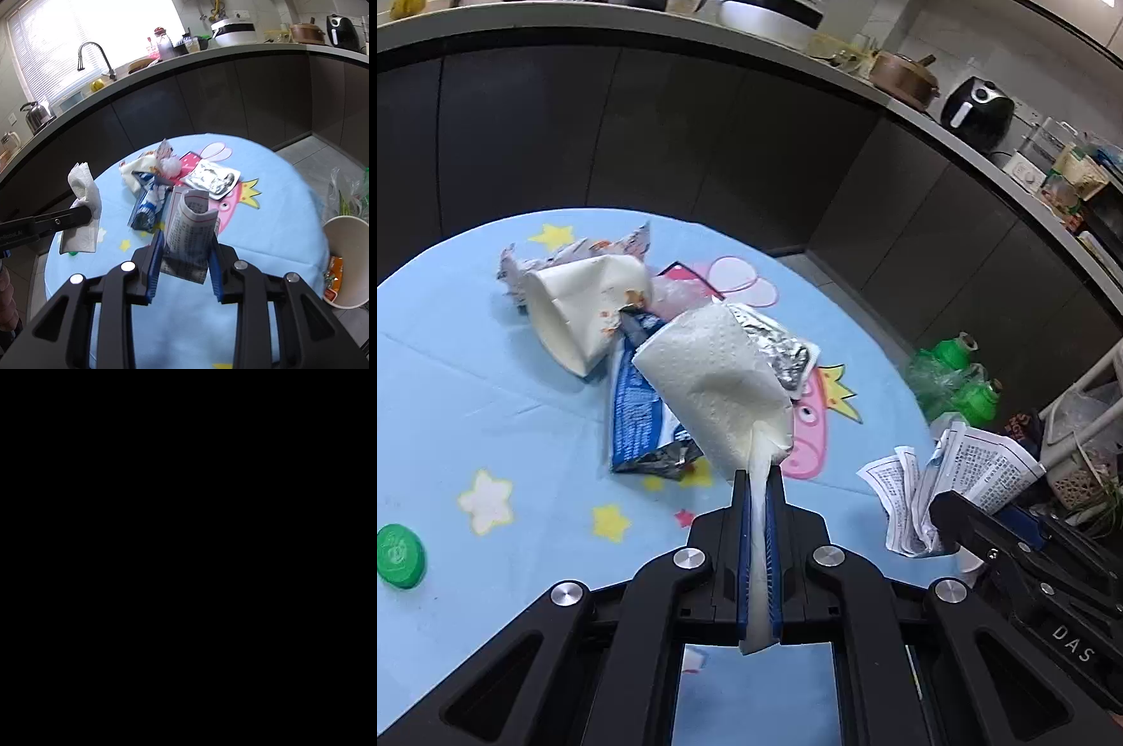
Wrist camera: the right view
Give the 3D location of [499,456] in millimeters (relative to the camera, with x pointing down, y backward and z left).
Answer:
(50, -202, 156)

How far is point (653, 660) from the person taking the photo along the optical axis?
46 millimetres

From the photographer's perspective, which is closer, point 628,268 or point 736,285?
point 628,268

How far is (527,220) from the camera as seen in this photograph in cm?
34.0

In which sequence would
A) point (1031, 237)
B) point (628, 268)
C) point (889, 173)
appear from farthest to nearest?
point (889, 173) → point (1031, 237) → point (628, 268)

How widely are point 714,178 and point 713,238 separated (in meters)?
0.676

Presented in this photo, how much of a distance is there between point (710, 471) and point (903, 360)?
133.1 centimetres

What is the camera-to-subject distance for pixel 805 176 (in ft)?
4.041

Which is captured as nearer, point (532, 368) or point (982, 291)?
point (532, 368)

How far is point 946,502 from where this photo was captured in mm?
153

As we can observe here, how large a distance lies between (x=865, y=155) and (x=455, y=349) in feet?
4.848

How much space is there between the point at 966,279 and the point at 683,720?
140.5 centimetres

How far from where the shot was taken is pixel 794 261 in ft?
5.214

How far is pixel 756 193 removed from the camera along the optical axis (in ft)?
3.773

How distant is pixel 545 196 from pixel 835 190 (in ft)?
3.661

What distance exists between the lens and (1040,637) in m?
0.080

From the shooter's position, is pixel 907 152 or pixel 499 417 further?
pixel 907 152

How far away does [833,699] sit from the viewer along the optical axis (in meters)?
0.172

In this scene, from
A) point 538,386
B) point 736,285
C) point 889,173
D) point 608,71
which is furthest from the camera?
point 889,173

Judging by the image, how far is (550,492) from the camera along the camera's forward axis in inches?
8.00

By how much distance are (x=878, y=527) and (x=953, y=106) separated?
1550mm

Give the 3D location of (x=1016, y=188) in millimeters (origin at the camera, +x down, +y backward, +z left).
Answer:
(-595, -927, -836)

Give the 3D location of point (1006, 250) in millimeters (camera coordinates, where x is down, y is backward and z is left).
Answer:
(-416, -1041, -839)
